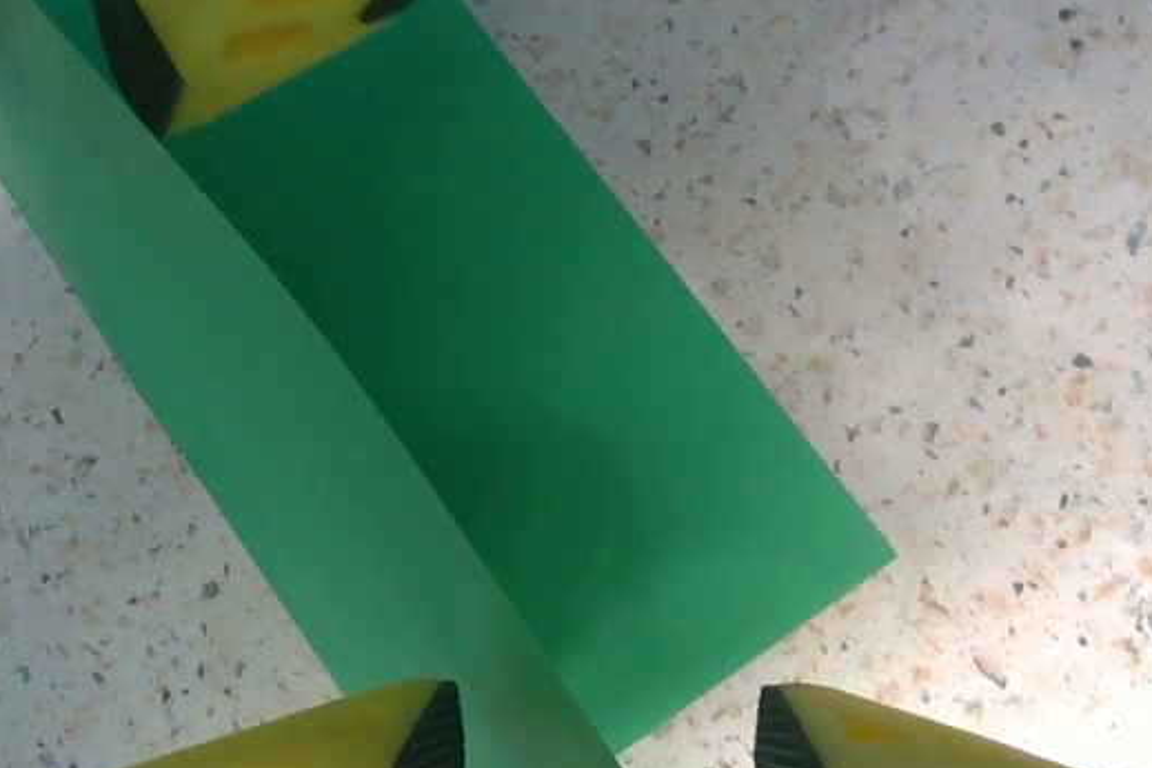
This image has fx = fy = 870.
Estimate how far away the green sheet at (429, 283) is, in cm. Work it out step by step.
Physical size ≈ 9.2 cm
Endpoints: (183, 447), (593, 174)
Size in the image = √((593 - 183)² + (447 - 174)²) = 493 px
Distance from the camera = focal length × physical size / size in the image = 870 × 9.2 / 493 = 16.2 cm
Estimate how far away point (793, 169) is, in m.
0.148
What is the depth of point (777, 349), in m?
0.148
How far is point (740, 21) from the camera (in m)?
0.149
